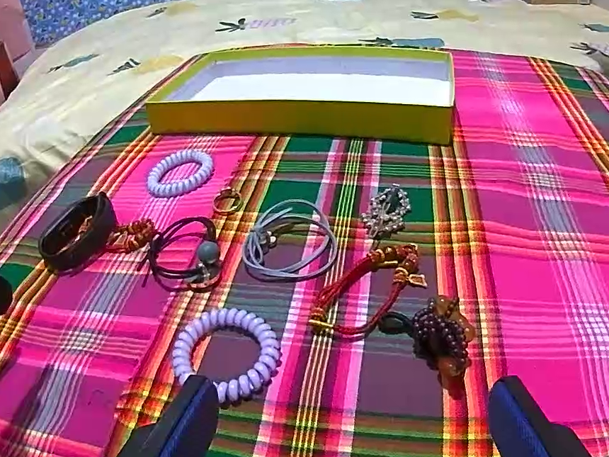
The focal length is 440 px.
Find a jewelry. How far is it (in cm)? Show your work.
Position in the image: (280, 218)
Edge pixels: (245, 240), (335, 240)
Span in the image = 335 - 245 = 90 px
Actual span ~ 5.0 cm
Depth = focal length * actual span / span in the image = 440 * 5.0 / 90 = 24.4 cm
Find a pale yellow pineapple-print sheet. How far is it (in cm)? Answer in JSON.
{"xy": [106, 64], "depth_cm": 83.4}
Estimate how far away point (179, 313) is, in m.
0.205
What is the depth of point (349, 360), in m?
0.184
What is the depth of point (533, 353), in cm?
18.3
